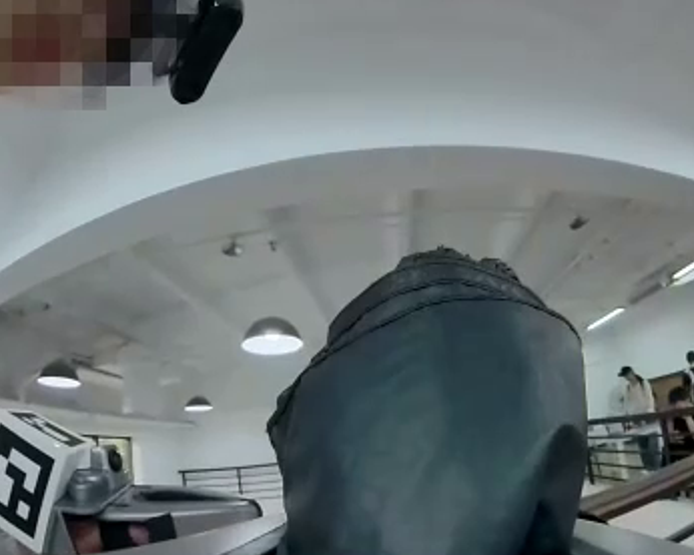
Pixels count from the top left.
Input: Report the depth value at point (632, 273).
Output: roughly 4.10 m
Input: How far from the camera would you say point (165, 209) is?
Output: roughly 1.20 m
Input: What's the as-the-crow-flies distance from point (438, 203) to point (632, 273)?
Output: roughly 4.15 m
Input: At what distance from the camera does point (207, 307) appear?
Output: roughly 4.67 m
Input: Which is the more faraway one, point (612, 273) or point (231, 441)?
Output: point (231, 441)
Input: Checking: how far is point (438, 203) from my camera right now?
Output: roughly 3.39 m
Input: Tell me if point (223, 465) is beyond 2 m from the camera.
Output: yes
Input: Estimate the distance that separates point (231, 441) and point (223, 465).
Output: roughly 0.58 m
